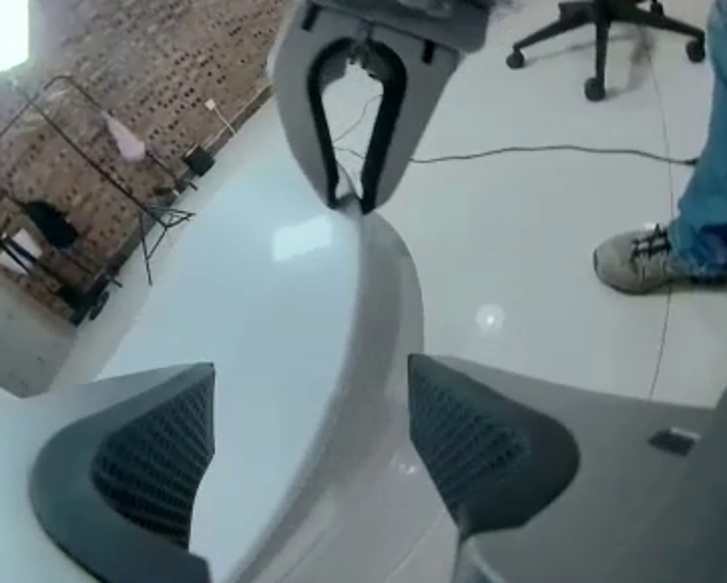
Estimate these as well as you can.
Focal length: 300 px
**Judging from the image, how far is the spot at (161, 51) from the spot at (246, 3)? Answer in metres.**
1.1 metres

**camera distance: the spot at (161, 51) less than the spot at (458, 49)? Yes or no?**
no

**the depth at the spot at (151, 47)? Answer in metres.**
1.7 metres

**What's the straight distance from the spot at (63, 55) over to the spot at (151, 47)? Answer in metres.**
0.8 metres

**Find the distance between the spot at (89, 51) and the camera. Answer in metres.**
1.4 metres

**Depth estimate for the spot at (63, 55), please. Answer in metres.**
1.2 metres

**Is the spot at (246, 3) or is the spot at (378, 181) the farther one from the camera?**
the spot at (246, 3)

